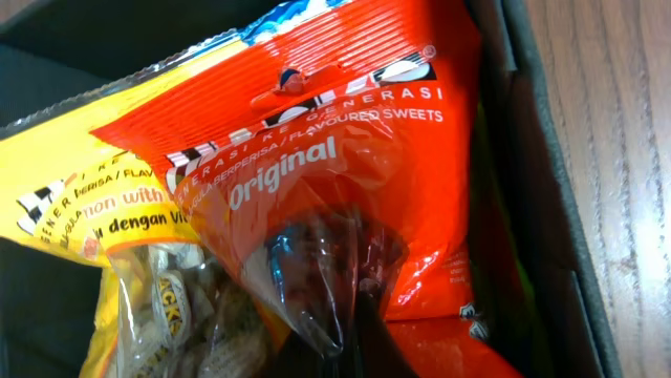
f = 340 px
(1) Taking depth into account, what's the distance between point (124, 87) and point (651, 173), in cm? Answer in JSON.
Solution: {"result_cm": 17.8}
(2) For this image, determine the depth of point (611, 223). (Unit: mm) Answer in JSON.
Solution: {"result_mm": 123}
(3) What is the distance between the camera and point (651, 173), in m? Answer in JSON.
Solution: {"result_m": 0.119}
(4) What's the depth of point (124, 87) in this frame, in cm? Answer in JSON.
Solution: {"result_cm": 10.1}
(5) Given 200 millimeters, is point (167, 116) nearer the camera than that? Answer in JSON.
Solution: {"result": true}
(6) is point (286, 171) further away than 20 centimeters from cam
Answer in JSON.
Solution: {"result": false}
